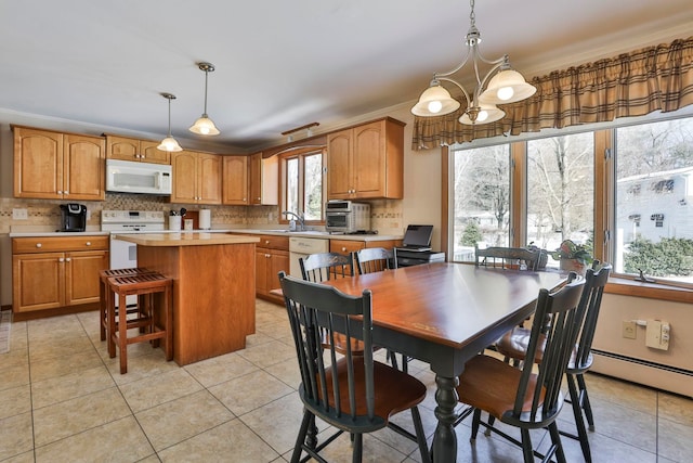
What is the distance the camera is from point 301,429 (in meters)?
1.36

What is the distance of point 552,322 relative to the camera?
3.90 feet

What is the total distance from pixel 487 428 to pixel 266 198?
4342mm

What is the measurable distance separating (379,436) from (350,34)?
2432mm

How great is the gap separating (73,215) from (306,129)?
298cm

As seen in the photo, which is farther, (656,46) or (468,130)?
(468,130)

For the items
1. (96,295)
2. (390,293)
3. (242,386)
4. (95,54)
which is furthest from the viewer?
(96,295)

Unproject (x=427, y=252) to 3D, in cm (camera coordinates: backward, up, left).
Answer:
(-320, -19, -74)

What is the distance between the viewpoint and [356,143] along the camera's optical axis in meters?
3.77

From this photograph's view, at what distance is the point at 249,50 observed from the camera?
260cm

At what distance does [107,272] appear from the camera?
2824 mm

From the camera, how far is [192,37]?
242cm

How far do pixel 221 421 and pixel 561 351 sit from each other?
64.0 inches

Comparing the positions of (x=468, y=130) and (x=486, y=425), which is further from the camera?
(x=468, y=130)

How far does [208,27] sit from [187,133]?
3.13m

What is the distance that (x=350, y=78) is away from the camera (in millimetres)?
3068

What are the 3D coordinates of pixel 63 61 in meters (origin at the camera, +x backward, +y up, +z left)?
(-2.78, 1.36, 2.26)

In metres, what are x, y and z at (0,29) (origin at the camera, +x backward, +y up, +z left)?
(-2.33, 1.35, 2.31)

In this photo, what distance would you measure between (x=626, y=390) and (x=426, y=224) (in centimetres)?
196

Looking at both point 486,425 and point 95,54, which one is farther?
point 95,54

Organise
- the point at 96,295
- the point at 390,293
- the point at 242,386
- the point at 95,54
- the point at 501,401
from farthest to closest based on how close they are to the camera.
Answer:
the point at 96,295
the point at 95,54
the point at 242,386
the point at 390,293
the point at 501,401

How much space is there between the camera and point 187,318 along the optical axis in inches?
97.4

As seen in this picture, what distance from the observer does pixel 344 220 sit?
3848mm
